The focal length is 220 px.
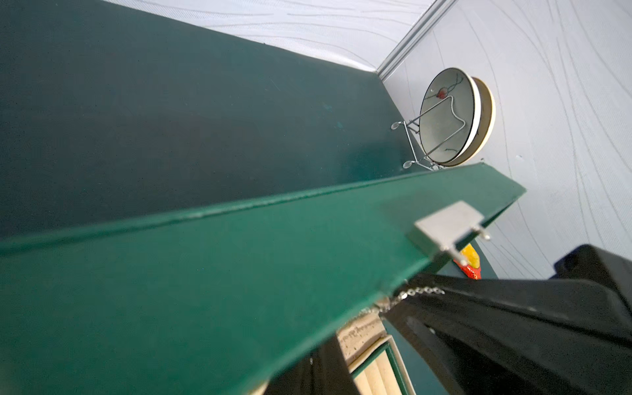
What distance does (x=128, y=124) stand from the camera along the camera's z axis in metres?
0.221

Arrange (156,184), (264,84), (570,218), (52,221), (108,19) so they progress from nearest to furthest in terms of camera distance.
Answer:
1. (52,221)
2. (156,184)
3. (108,19)
4. (264,84)
5. (570,218)

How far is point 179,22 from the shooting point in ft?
1.019

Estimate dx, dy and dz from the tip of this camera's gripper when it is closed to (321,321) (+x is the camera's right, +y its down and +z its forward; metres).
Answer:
(0.002, -0.016, -0.032)

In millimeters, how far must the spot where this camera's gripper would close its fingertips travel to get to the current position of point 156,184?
200

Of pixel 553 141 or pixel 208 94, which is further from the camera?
pixel 553 141

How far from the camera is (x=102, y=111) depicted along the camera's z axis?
213mm

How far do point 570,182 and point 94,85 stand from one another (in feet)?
2.655

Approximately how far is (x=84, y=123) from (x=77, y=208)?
0.078 metres

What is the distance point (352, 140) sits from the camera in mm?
432

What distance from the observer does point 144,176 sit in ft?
0.689

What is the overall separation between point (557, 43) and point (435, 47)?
24.7 cm

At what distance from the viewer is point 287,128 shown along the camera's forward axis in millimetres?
344

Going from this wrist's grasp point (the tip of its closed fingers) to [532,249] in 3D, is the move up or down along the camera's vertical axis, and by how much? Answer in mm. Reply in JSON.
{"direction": "down", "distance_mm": 77}

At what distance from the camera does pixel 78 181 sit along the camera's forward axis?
0.183m

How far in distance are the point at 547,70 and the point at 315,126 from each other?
20.66 inches

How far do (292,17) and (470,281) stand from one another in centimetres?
48.4

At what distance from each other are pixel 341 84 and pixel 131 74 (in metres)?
0.397

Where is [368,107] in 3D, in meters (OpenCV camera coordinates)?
(0.135, -0.192, 0.539)

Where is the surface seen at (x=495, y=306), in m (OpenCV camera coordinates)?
(0.070, 0.041, 0.085)

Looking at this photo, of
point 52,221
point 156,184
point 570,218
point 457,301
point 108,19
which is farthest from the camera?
point 570,218

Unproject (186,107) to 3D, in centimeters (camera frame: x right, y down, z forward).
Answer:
(-15.1, -9.4, 26.3)

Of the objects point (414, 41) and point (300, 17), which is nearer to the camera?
point (300, 17)

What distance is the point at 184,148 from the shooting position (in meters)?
0.242

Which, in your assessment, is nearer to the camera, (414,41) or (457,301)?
(457,301)

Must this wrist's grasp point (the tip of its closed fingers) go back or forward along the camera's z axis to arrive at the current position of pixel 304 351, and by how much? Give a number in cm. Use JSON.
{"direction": "back", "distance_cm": 3.8}

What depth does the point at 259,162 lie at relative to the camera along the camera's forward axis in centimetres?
28.8
